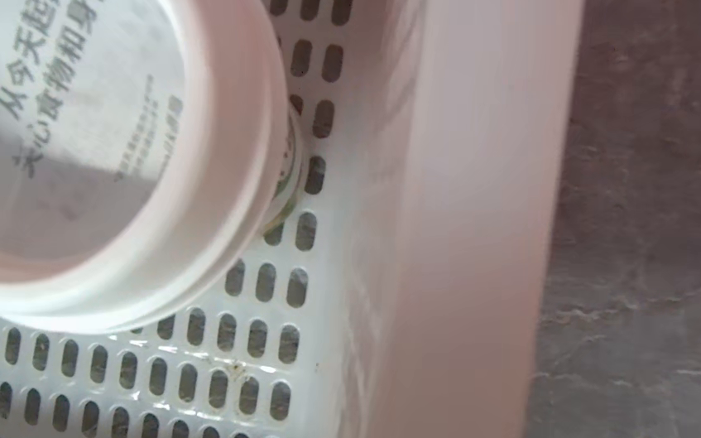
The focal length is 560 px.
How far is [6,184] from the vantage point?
0.351ft

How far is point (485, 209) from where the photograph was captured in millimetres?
61

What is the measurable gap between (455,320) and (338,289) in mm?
104

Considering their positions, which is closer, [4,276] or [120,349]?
[4,276]

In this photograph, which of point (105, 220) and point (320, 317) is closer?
point (105, 220)

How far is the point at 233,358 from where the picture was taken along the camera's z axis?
0.567 ft

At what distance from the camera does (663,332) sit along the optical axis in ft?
0.499

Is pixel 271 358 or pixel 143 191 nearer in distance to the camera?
pixel 143 191

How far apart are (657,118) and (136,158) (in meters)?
0.138

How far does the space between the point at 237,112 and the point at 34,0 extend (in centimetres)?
4.0

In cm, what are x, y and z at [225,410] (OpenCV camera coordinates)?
(-3.7, 5.4, 17.3)

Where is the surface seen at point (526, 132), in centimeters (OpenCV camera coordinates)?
(2.0, -0.9, 6.0)

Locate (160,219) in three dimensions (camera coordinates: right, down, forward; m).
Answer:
(-0.030, 0.000, 0.093)

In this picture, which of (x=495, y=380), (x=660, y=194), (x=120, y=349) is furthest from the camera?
(x=120, y=349)

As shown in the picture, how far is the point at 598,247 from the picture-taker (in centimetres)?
15.6

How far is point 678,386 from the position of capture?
0.151m

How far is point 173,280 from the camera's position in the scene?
3.94 inches

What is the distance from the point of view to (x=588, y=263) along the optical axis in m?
0.157

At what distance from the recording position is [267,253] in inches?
6.75

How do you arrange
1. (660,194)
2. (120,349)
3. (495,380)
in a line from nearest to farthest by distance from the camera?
(495,380), (660,194), (120,349)

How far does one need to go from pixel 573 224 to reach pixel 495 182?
0.359 ft

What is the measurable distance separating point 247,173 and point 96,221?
0.088ft

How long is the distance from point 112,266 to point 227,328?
3.45 inches
